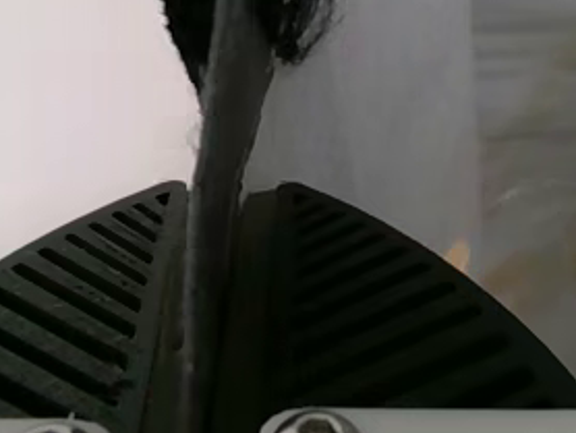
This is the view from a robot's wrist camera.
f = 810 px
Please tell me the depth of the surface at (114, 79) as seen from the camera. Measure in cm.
44.2 centimetres
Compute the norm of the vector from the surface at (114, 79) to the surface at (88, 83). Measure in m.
0.015 metres
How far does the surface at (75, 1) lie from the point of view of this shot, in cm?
39.9 centimetres
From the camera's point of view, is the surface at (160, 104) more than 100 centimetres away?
no
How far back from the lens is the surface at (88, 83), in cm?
44.0 centimetres
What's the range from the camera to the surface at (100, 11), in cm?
40.6 centimetres
